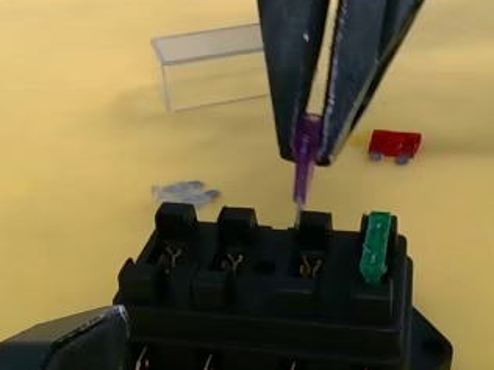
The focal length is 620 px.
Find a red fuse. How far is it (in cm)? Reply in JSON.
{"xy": [396, 145], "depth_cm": 22.6}
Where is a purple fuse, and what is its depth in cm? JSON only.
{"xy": [305, 163], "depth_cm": 11.8}
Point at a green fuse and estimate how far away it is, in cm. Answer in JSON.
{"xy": [377, 247], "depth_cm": 12.6}
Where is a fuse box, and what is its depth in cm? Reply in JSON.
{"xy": [272, 344], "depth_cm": 12.8}
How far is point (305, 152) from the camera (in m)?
0.117
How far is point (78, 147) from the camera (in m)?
0.248
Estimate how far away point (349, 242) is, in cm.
13.8
